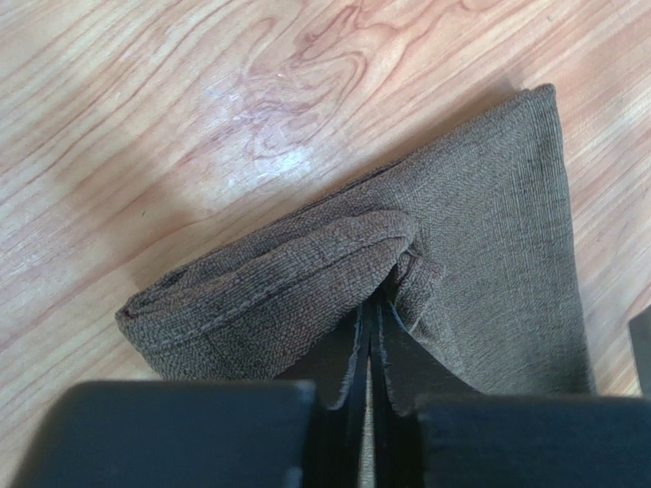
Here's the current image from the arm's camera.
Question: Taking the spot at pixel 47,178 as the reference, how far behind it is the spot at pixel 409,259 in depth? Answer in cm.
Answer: 2.8 cm behind.

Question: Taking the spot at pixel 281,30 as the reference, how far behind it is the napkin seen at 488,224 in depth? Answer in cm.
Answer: 4.4 cm behind.

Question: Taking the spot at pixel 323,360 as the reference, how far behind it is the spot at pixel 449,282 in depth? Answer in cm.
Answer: 7.9 cm behind.

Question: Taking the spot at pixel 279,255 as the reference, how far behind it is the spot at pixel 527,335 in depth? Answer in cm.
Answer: 7.3 cm behind.

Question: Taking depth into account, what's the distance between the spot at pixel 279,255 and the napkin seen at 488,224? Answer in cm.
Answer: approx 8.9 cm

